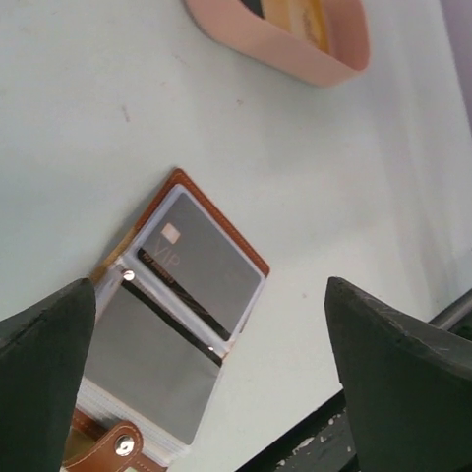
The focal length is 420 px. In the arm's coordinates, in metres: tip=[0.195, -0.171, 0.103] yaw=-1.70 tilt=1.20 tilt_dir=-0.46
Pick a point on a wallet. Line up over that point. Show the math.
Wallet: at (181, 275)
Going straight down, the gripper lands at: (89, 301)
Offset right in the picture ~ 0.052 m
Offset up in the picture ~ 0.016 m
Picture right, in the arm's axes = (cos(yaw), sin(yaw)) = (cos(-1.70), sin(-1.70)) = (-0.129, -0.992)
Picture up, in the arm's axes = (-sin(yaw), cos(yaw)) = (0.992, -0.129)
Move = offset right * picture right + offset up * picture up = 0.052 * (-0.129, -0.992) + 0.016 * (0.992, -0.129) = (0.009, -0.054) m
Goal = tip + move = (0.195, -0.171) + (0.009, -0.054) = (0.204, -0.225) m
Length of the move = sqrt(0.009**2 + (-0.054)**2) = 0.055 m
Lined up before the move (within 0.02 m)? 0.055 >= 0.02, so no
